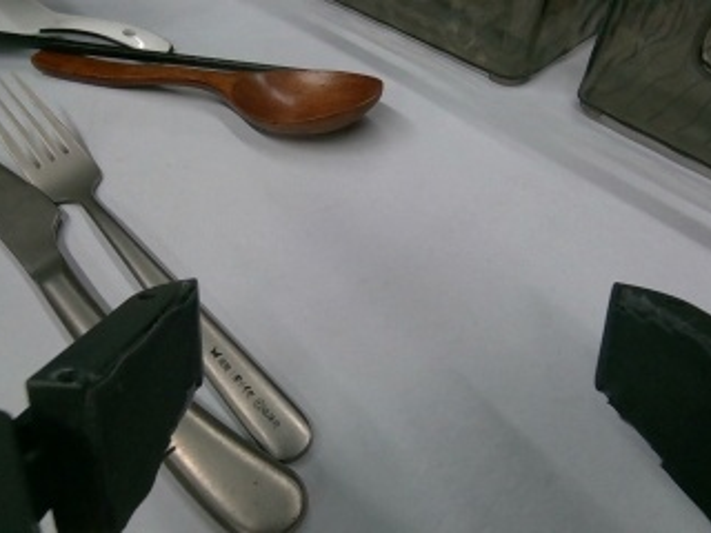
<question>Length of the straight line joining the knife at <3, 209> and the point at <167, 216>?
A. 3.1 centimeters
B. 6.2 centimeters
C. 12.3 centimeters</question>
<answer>B. 6.2 centimeters</answer>
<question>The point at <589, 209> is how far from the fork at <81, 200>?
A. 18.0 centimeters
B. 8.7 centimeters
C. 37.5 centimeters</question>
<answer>A. 18.0 centimeters</answer>
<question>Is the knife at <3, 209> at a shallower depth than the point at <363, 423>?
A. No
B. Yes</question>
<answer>A. No</answer>
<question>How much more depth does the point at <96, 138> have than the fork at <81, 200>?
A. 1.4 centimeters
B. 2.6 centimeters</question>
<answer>B. 2.6 centimeters</answer>
